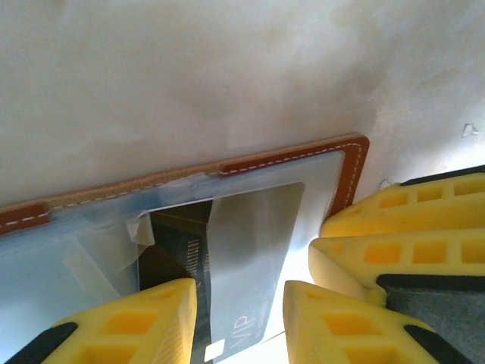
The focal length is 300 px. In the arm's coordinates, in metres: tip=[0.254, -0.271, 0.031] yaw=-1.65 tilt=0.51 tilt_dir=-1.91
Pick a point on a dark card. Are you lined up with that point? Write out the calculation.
Dark card: pixel (171, 254)
Going straight down, the gripper lands at: (223, 267)
Gap right in the image ≈ -0.016 m
Gap up in the image ≈ 0.014 m
Image right, in the arm's axes = (cos(yaw), sin(yaw)) = (cos(-1.65), sin(-1.65)) = (-0.079, -0.997)
Image up, in the arm's axes = (-sin(yaw), cos(yaw)) = (0.997, -0.079)
Move = gap right × image right + gap up × image up = -0.016 × (-0.079, -0.997) + 0.014 × (0.997, -0.079) = (0.015, 0.015) m
Goal = tip + move = (0.254, -0.271) + (0.015, 0.015) = (0.269, -0.256) m
Length of the move = √(0.015² + 0.015²) = 0.021 m
Lined up (within 0.02 m)? 0.021 ≥ 0.02, so no
